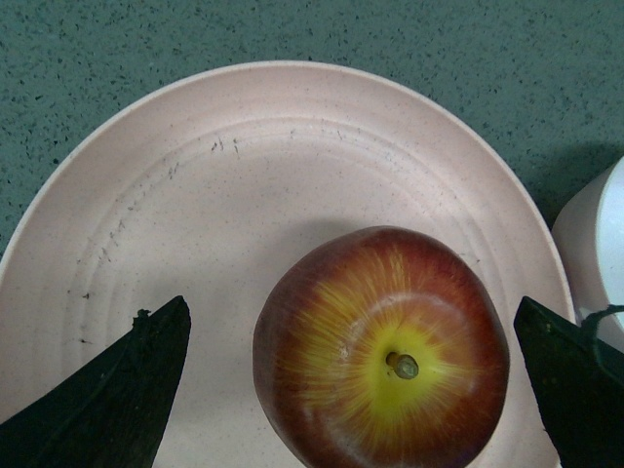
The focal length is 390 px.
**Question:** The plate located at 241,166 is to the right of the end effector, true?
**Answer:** No

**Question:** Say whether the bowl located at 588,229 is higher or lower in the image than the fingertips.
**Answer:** Higher

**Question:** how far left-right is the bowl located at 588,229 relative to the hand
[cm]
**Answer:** 10.2 cm right

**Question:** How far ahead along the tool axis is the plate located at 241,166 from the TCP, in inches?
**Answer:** 3.7 in

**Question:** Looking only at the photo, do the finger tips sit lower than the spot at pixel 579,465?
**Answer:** No

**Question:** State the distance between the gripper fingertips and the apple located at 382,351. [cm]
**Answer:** 1.3 cm

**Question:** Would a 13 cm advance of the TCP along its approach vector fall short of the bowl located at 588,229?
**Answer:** No

